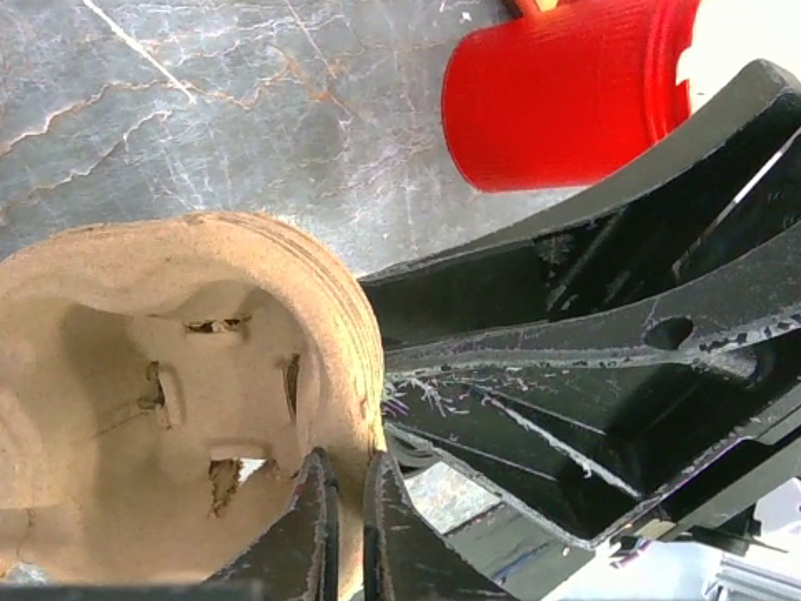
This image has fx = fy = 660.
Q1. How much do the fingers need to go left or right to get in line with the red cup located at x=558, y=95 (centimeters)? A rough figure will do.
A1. 11 right

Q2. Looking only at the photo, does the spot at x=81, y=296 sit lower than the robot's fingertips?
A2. No

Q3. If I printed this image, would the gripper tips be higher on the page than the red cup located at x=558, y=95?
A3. No

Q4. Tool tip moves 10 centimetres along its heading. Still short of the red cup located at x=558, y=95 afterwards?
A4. Yes

